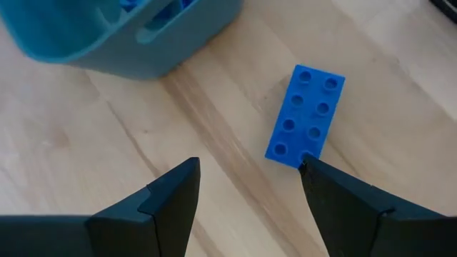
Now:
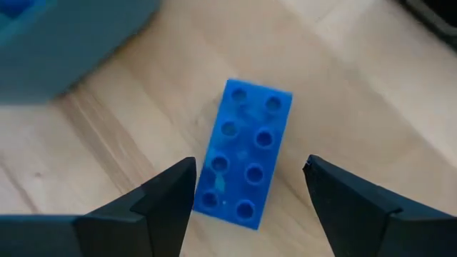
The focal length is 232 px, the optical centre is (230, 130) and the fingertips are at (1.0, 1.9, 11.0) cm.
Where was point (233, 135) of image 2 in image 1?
[300, 104]
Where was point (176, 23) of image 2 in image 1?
[254, 21]
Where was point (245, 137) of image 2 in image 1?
[308, 106]
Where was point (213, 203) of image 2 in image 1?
[282, 152]
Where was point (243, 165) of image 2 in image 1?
[306, 126]
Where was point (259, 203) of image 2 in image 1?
[316, 153]
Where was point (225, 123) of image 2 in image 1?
[294, 96]
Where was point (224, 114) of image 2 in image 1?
[293, 90]
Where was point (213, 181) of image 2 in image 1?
[284, 136]
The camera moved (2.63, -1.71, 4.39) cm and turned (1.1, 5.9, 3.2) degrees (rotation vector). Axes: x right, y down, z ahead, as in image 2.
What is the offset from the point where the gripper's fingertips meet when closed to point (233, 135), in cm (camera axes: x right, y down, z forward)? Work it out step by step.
In image 1: (300, 104)
Lens distortion: small
With the camera's turn undone = (300, 104) rotated by (-1.1, -5.9, -3.2) degrees = (273, 106)
Shift in x = 273 - 233 = 40 px
Pixels from centre = 273 - 230 = 43 px
Depth = (focal length * move right - pixels from centre * move ahead) / shift = (232 * 2.63 - 43 * 4.39) / 40 = (610.16 - 188.77) / 40 = 421.39 / 40 = 10.5 cm
Right of the camera = (x - centre x) * depth / focal length = (233 - 230) * 10.5 / 232 = 0.1 cm
Down from the camera = (y - centre y) * depth / focal length = (135 - 130) * 10.5 / 232 = 0.2 cm
Offset = (right, down, depth) - fingertips = (0.1, 0.2, 10.5) - (1.0, 1.9, 11.0) = (-0.9, -1.7, -0.5) cm
Would the fingertips close on that exact spot? maybe
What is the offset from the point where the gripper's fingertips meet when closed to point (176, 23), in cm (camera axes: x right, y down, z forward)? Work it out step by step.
In image 1: (254, 21)
Lens distortion: small
With the camera's turn undone = (254, 21) rotated by (-1.1, -5.9, -3.2) degrees = (224, 26)
Shift in x = 224 - 176 = 48 px
Pixels from centre = 224 - 230 = -6 px
Depth = (focal length * move right - pixels from centre * move ahead) / shift = (232 * 2.63 - (-6) * 4.39) / 48 = (610.16 - (-26.34)) / 48 = 636.5 / 48 = 13.3 cm
Right of the camera = (x - centre x) * depth / focal length = (176 - 230) * 13.3 / 232 = -3.1 cm
Down from the camera = (y - centre y) * depth / focal length = (23 - 130) * 13.3 / 232 = -6.1 cm
Offset = (right, down, depth) - fingertips = (-3.1, -6.1, 13.3) - (1.0, 1.9, 11.0) = (-4.1, -8.0, 2.3) cm
Would the fingertips close on that exact spot? no
